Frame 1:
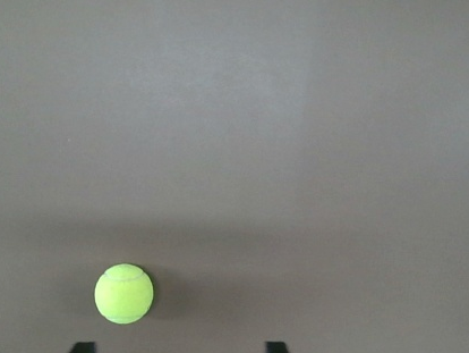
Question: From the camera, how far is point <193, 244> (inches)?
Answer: 20.7 inches, roughly.

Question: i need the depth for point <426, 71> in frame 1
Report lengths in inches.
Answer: Looks like 20.9 inches.

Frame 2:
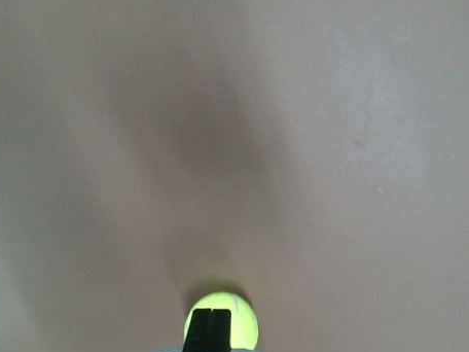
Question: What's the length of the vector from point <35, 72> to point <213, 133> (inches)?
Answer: Around 6.9 inches, point to point.

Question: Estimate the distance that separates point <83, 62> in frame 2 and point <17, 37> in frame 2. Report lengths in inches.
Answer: Around 2.6 inches, point to point.

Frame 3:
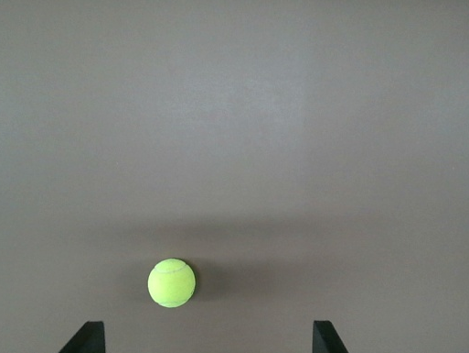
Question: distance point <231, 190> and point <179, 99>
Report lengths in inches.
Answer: My estimate is 6.0 inches.

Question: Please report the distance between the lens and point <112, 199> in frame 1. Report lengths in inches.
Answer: Approximately 20.2 inches.

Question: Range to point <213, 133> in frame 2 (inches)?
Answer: Looks like 14.3 inches.

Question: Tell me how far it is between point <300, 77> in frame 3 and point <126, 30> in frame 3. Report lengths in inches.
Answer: approx 10.0 inches

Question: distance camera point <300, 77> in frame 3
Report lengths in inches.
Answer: It's roughly 20.1 inches from the lens.

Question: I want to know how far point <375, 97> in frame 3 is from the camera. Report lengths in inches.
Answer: Depth: 20.3 inches.

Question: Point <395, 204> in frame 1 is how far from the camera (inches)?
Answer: Point <395, 204> in frame 1 sits about 21.3 inches away.

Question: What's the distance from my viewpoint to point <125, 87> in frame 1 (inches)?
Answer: Estimated at 19.8 inches.

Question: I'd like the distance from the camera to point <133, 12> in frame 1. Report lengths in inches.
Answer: Somewhere near 19.6 inches.

